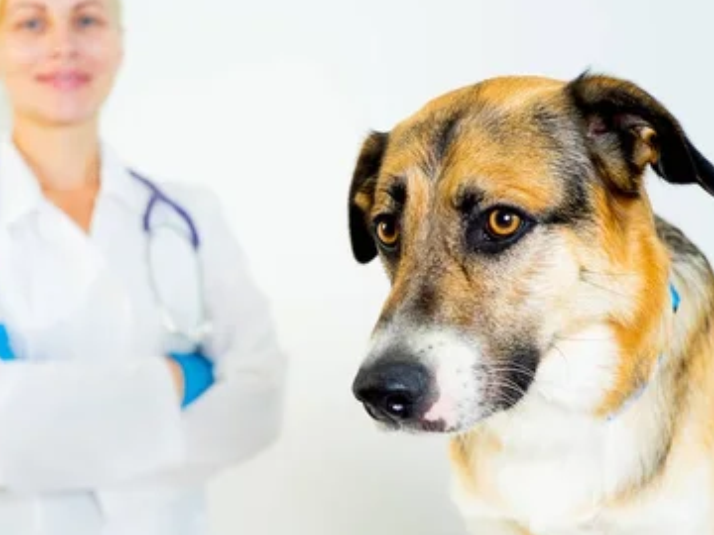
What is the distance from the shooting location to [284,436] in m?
2.32

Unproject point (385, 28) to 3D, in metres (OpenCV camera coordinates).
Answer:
(0.05, -0.44, 2.31)

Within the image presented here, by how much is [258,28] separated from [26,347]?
2.58ft

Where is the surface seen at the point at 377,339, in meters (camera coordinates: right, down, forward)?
(0.02, 0.07, 1.28)

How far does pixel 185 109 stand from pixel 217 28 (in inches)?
6.4

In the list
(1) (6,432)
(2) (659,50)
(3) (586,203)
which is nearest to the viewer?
(3) (586,203)

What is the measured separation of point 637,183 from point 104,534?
1.01m

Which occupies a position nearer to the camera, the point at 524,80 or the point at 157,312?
the point at 524,80

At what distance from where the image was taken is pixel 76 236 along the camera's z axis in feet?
6.39

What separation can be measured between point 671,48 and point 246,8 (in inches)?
30.3

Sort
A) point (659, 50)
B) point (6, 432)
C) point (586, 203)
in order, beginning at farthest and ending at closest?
1. point (659, 50)
2. point (6, 432)
3. point (586, 203)

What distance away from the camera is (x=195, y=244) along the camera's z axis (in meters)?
2.05

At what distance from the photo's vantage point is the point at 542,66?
2205mm

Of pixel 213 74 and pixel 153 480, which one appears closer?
pixel 153 480

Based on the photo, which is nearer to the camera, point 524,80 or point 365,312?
point 524,80

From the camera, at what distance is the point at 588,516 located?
4.58 ft

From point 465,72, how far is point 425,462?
710 millimetres

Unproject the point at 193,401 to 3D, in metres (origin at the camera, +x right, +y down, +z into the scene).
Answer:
(-0.25, 0.21, 1.92)

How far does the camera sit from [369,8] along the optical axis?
2.32 metres

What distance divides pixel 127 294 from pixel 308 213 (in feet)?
1.51

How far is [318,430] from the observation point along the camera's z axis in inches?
91.4

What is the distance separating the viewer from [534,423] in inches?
55.9

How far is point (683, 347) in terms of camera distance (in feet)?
4.79
